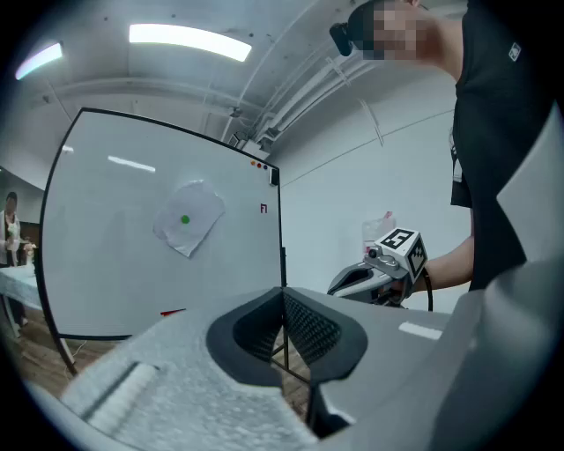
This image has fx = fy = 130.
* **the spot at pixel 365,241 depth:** 1.04 m
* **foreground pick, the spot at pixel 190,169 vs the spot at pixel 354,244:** the spot at pixel 190,169
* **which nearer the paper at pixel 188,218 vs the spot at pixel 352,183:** the paper at pixel 188,218
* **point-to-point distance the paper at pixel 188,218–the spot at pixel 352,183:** 1.53 m
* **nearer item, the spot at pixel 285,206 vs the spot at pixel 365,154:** the spot at pixel 365,154
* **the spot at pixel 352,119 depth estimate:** 1.31 m
